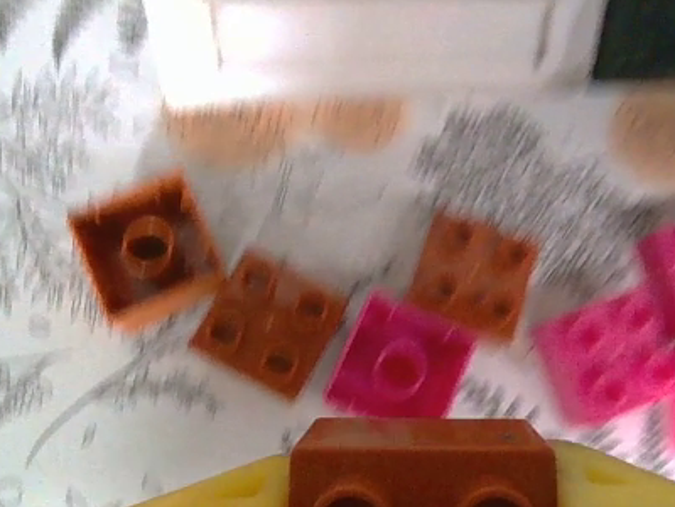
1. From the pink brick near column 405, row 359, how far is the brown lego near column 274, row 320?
roughly 3.6 centimeters
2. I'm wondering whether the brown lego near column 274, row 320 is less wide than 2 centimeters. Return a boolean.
false
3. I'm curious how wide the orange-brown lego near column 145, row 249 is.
roughly 3.1 centimeters
